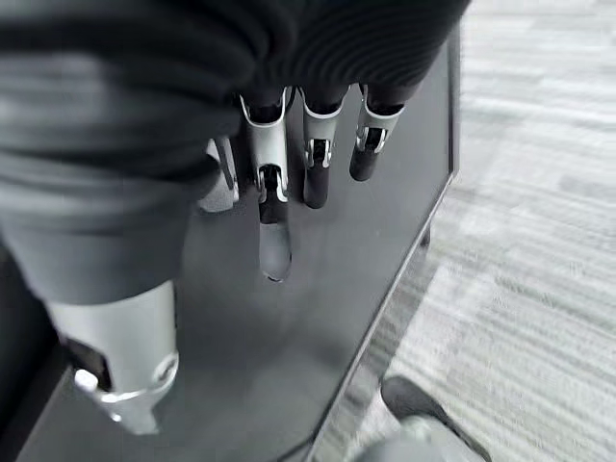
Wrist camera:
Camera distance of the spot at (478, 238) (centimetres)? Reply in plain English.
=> Depth: 54.8 cm.
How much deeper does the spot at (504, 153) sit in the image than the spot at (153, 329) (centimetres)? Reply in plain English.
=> The spot at (504, 153) sits 50.2 cm further back.
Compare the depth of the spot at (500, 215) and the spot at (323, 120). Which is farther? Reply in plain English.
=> The spot at (500, 215) sits farther back.
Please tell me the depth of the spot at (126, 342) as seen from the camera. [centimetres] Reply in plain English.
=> It's 6.7 cm away.
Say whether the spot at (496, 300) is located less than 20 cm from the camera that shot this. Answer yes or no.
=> no
